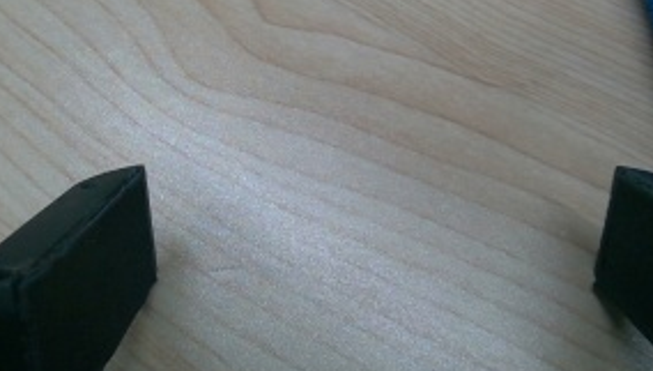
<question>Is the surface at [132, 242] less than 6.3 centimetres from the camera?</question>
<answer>No</answer>
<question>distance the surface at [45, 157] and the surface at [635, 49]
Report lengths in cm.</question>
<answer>14.3 centimetres</answer>
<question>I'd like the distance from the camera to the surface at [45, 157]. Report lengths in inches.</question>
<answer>4.4 inches</answer>
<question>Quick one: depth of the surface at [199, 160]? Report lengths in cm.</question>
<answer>11.0 centimetres</answer>
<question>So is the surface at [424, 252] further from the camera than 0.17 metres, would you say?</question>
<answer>No</answer>
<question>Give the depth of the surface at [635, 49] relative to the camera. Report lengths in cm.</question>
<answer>12.2 centimetres</answer>
